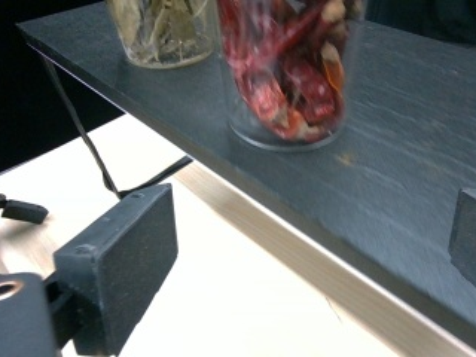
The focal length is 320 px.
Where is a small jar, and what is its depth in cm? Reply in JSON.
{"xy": [284, 36], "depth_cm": 12.3}
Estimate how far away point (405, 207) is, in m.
0.131
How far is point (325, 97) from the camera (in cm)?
14.6
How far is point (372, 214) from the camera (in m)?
0.129
